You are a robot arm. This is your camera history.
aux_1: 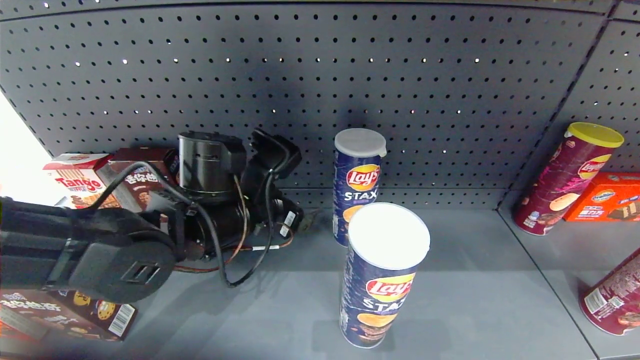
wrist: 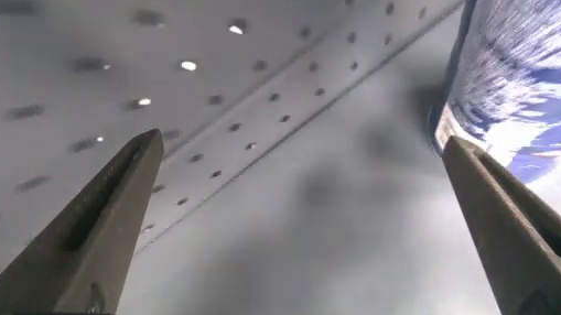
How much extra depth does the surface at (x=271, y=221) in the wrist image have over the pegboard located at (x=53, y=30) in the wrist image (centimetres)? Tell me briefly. 10.1 centimeters.
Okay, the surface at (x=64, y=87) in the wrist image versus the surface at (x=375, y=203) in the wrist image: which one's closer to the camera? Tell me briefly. The surface at (x=64, y=87) in the wrist image is in front.
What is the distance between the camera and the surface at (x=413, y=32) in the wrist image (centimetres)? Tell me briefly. Maybe 22.3 centimeters.
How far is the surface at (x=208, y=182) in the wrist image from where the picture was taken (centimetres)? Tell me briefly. 20.6 centimeters from the camera.
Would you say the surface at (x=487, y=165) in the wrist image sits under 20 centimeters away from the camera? yes
